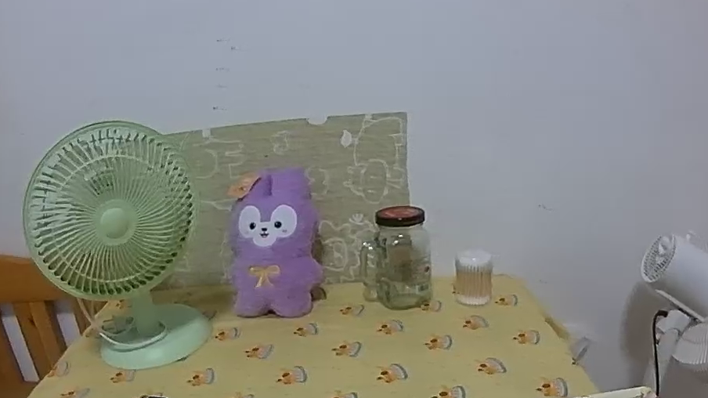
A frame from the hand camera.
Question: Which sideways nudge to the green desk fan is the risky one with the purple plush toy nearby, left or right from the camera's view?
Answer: right

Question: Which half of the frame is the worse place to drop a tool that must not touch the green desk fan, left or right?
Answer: left

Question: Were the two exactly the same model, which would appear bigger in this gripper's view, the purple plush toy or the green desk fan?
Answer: the green desk fan

